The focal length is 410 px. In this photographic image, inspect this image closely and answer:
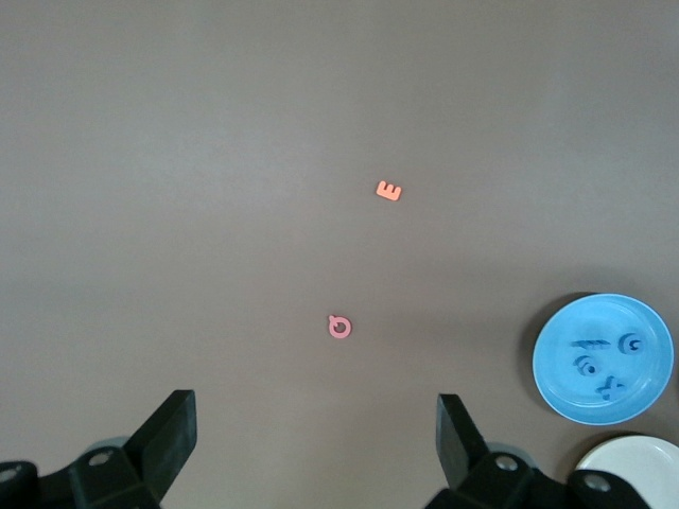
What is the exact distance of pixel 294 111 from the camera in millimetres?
586

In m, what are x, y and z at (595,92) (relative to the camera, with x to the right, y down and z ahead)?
(0.352, -0.232, 0.567)

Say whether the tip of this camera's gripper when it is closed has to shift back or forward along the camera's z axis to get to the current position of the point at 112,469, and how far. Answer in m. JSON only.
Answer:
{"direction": "back", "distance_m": 0.064}

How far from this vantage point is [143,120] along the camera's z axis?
1.956 feet

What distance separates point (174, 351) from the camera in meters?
0.64

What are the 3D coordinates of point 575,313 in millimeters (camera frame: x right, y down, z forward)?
(341, 80, 598)

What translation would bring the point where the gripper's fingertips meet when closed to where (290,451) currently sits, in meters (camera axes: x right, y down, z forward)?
(-0.073, 0.242, 0.484)

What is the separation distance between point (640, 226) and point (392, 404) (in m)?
0.45

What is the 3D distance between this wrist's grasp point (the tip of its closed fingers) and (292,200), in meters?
0.47

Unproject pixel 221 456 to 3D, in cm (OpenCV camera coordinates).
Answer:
(-19.5, 31.7, 65.5)

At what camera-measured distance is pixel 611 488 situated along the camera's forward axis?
93 millimetres

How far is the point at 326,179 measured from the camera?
596 mm

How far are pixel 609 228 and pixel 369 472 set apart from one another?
516mm

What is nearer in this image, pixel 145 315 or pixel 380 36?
pixel 380 36

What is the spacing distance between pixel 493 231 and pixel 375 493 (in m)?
0.45

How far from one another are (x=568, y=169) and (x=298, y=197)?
387 millimetres

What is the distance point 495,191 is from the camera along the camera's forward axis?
1.929 feet

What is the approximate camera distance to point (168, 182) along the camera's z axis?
606mm

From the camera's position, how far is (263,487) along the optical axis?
0.66 m

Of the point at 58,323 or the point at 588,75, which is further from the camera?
the point at 58,323

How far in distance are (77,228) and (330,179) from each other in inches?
15.40

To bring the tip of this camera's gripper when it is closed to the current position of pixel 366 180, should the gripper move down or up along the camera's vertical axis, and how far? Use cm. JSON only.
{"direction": "up", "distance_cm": 17.5}

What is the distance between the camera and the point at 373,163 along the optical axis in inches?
23.25

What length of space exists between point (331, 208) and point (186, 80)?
0.28 m
